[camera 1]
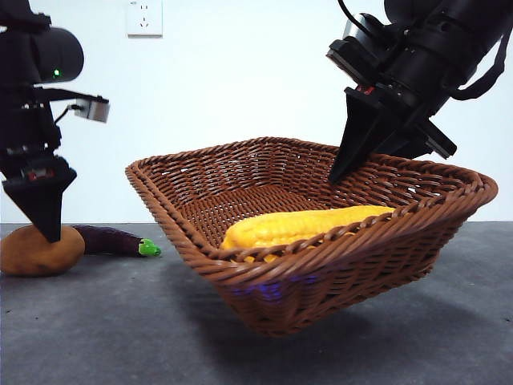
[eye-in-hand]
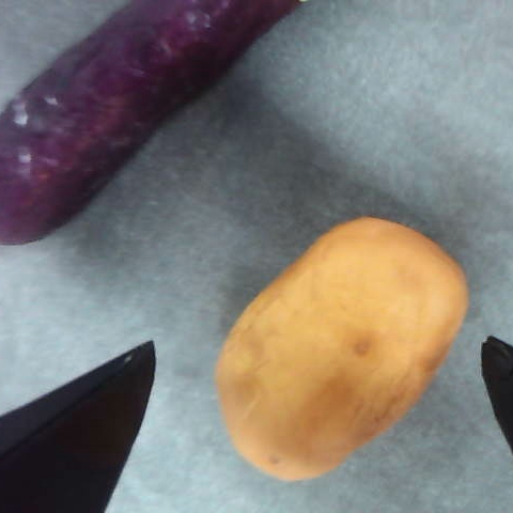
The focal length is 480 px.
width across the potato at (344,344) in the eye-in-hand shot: 5 cm
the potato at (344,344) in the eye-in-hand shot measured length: 9 cm
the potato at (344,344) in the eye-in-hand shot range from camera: 13 cm
